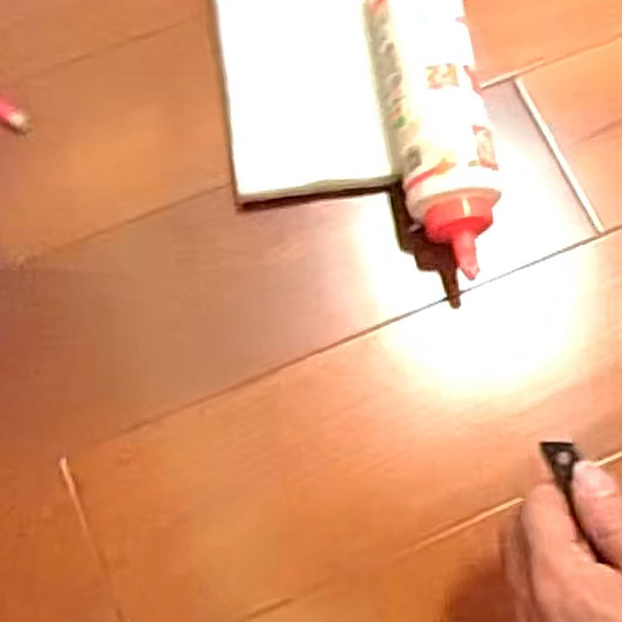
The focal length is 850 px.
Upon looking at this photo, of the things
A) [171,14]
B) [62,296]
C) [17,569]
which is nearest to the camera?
[17,569]

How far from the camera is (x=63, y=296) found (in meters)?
0.526

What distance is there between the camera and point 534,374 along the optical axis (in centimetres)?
51.4

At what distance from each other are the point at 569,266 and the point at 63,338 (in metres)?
0.318

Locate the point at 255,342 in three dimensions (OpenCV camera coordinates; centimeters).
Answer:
(-3.4, 1.9, 52.0)

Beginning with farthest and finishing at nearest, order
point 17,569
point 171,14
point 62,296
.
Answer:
point 171,14, point 62,296, point 17,569

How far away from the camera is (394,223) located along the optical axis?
21.52 inches

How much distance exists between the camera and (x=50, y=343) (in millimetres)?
515

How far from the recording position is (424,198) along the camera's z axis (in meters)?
0.498

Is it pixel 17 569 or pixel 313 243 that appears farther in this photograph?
pixel 313 243

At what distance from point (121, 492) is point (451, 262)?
243 mm

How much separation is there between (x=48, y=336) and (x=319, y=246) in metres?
0.176

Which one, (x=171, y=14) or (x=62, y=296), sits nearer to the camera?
(x=62, y=296)

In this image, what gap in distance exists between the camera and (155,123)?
554 millimetres

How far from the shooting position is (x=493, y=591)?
18.76 inches

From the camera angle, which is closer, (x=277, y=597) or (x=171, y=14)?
(x=277, y=597)

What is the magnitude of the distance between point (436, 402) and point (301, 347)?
8.8cm

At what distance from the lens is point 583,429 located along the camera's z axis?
1.650 feet

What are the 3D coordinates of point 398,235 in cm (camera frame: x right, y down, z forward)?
(5.6, -4.9, 54.5)

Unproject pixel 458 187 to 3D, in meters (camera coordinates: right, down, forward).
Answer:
(0.086, -0.072, 0.495)

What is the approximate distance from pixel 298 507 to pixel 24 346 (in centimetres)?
19.2

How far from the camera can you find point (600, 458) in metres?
0.497

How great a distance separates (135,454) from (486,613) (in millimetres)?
221
